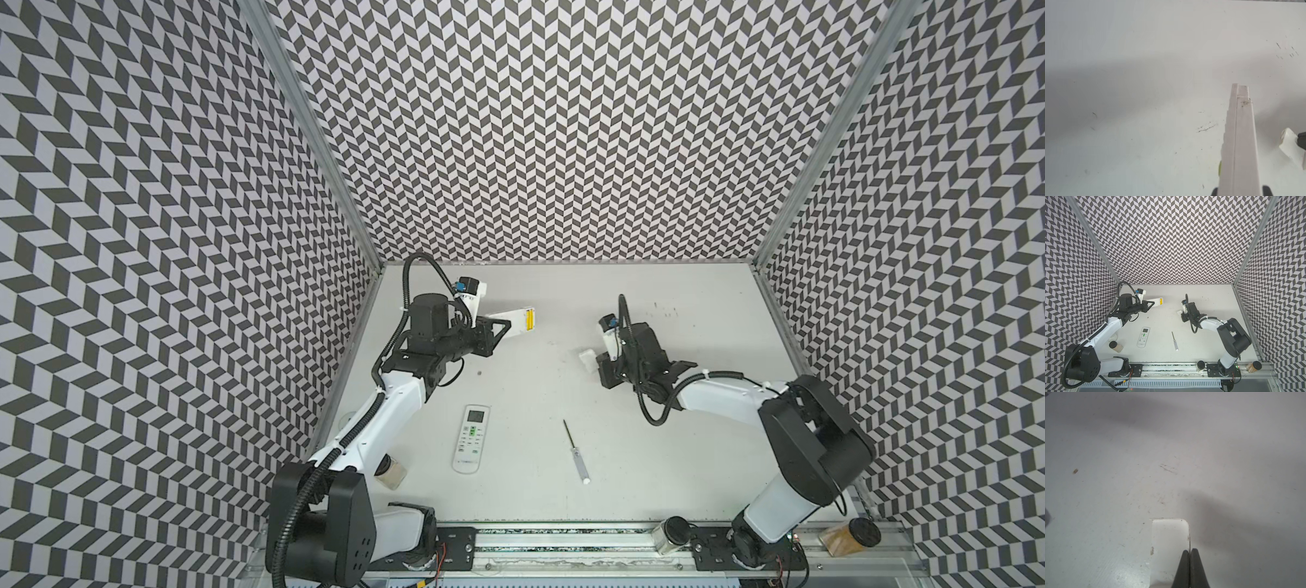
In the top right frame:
* **distance from camera to the cover near column 1292, row 146:** 27.6 centimetres.
* **the surface at column 1222, row 90 distance from lens:** 38.0 centimetres.
* **foreground pick, the surface at column 1057, row 180 vs the surface at column 1103, row 6:** The surface at column 1057, row 180.
* **camera depth of the surface at column 1127, row 46:** 37.7 centimetres.
* **farther item, the surface at column 1223, row 79 vs the surface at column 1093, row 95:** The surface at column 1223, row 79.
